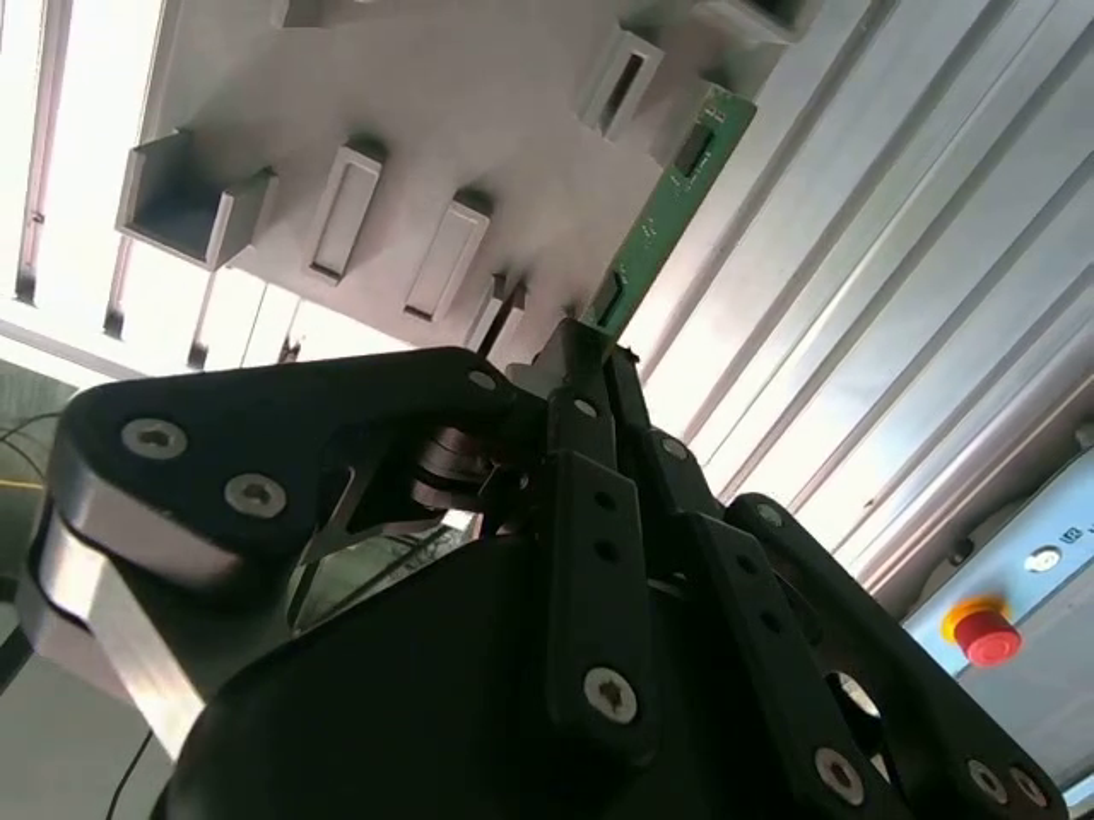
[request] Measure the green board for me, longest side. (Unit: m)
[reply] 0.061
